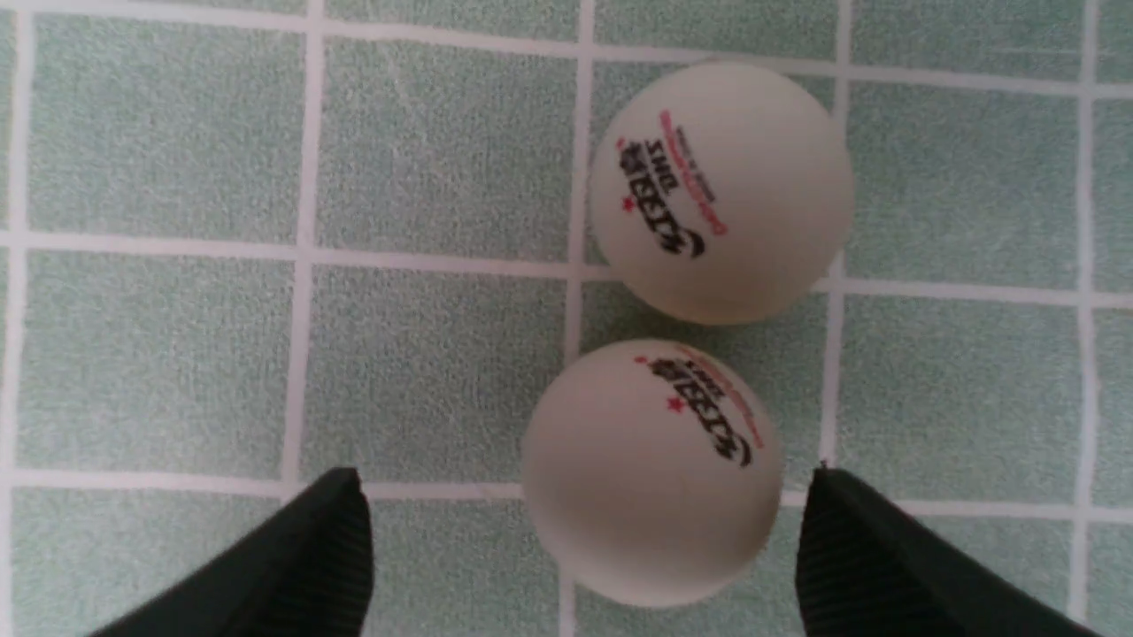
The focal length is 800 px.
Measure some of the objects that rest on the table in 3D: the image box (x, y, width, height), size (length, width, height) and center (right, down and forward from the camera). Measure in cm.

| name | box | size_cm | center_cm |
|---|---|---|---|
| white ping pong ball | [521, 340, 262, 267] | [3.6, 3.5, 3.7] | [1.1, 2.2, 12.5] |

